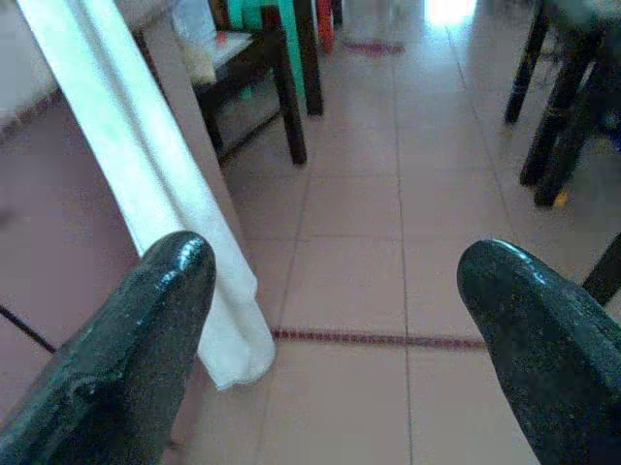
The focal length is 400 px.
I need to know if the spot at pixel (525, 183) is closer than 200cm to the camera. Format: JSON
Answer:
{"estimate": true}
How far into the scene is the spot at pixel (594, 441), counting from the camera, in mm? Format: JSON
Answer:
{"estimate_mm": 61}
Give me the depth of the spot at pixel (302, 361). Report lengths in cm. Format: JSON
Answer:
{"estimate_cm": 81.2}
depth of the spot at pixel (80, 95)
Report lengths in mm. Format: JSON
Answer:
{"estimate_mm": 342}
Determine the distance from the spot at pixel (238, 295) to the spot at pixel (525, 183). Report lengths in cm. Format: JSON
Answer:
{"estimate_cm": 81.7}
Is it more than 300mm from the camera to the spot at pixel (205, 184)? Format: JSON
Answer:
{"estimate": true}
